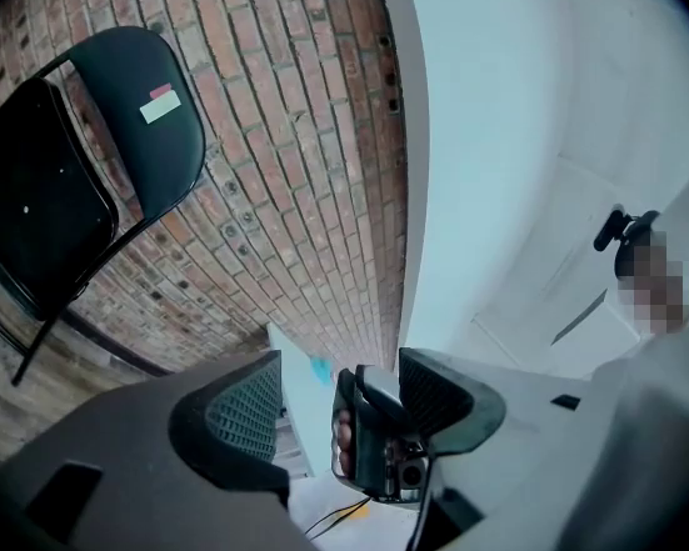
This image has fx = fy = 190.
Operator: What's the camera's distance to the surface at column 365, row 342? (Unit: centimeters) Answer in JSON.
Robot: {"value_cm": 140.5}
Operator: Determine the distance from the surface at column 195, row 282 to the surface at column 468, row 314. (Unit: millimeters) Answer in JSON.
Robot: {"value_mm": 2523}
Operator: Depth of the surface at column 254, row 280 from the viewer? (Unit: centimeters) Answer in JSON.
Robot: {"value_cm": 60.1}
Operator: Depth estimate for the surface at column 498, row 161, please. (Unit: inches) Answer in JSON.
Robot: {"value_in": 22.2}
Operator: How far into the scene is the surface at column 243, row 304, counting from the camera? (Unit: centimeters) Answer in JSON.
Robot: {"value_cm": 64.4}
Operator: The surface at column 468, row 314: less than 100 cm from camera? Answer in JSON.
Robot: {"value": false}
